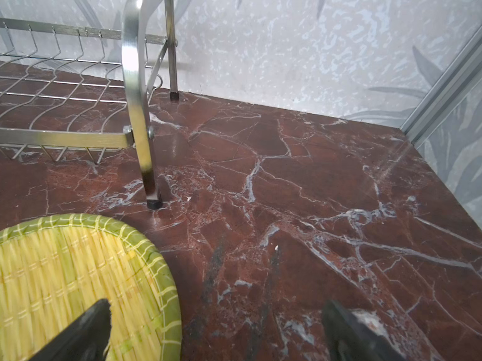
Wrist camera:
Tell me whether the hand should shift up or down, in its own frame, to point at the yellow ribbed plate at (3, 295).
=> Down.
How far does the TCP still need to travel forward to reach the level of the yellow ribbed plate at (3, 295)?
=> 4.2 centimeters.
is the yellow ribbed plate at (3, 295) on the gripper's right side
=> No.
